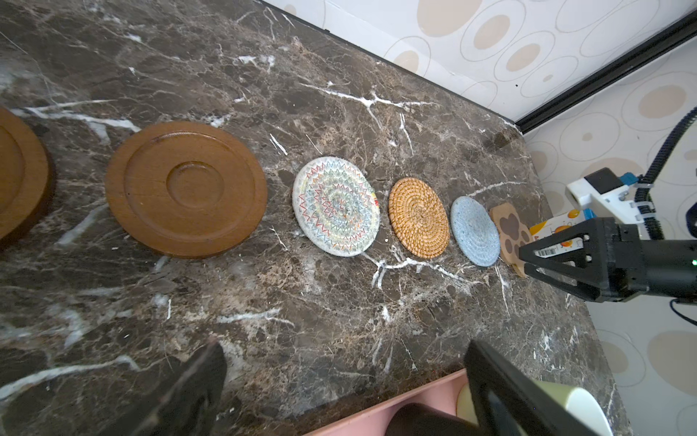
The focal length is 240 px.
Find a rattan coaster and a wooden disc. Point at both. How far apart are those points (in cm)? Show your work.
Rattan coaster: pixel (417, 211), depth ≈ 32.7 cm
Wooden disc: pixel (185, 184), depth ≈ 19.5 cm
Gap across the image ≈ 22.5 cm
Depth gap = 32.7 - 19.5 = 13.2 cm
Straight-line distance = √(gap across the image² + depth gap²) = √(22.5² + 13.2²) = 26.1 cm
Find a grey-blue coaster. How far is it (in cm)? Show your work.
Pixel: (475, 232)
Opposite edges: (455, 200), (494, 262)
Size in the image = √((494 - 455)² + (262 - 200)²) = 73 px
Real size ≈ 10.8 cm
Distance from the camera = focal length · real size / size in the image = 240 · 10.8 / 73 = 35.5 cm
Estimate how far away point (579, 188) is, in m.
0.316
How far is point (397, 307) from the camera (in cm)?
26.9
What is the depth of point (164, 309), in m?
0.171
